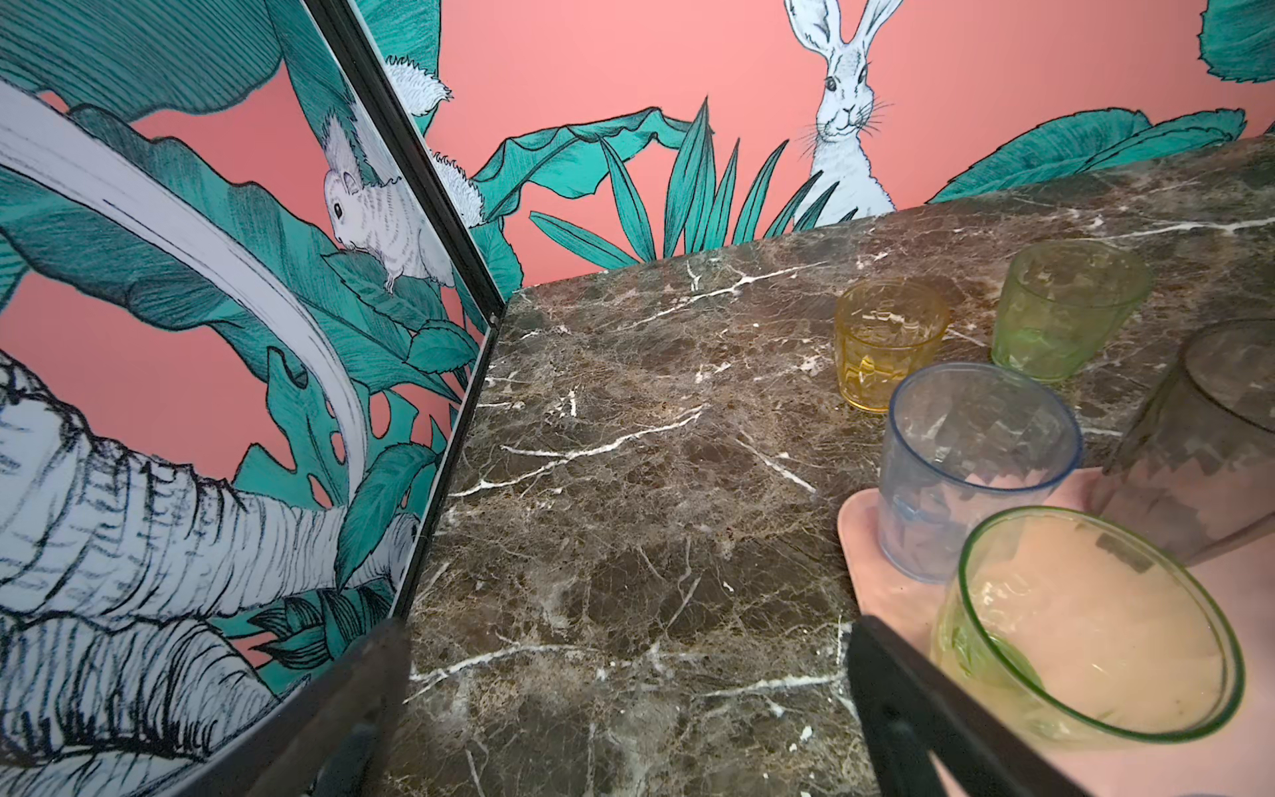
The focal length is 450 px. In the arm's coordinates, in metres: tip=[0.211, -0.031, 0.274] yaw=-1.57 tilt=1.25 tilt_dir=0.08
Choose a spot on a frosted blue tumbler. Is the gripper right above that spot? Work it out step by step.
Frosted blue tumbler: at (985, 443)
Going straight down, the gripper lands at: (716, 785)
Error right in the picture ~ 0.189 m
Error up in the picture ~ 0.135 m
Picture right, in the arm's axes = (cos(yaw), sin(yaw)) = (cos(-1.57), sin(-1.57)) = (0.001, -1.000)
Picture up, in the arm's axes = (-sin(yaw), cos(yaw)) = (1.000, 0.001)
Move = error right * picture right + error up * picture up = 0.189 * (0.001, -1.000) + 0.135 * (1.000, 0.001) = (0.135, -0.189) m
Goal = tip + move = (0.211, -0.031) + (0.135, -0.189) = (0.346, -0.220) m
Length of the move = sqrt(0.135**2 + (-0.189)**2) = 0.232 m
Lined up (within 0.02 m)? 0.232 >= 0.02, so no
